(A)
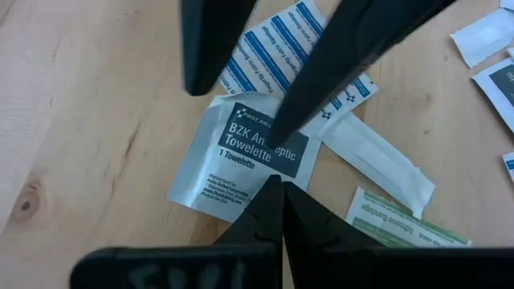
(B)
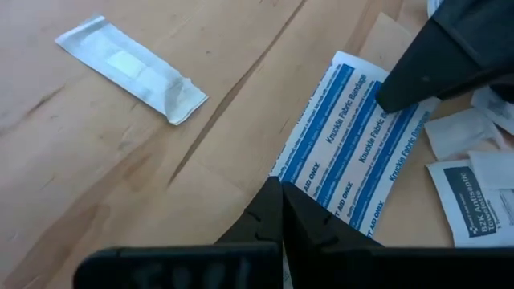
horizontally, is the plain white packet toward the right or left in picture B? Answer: left
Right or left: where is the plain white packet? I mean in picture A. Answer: right
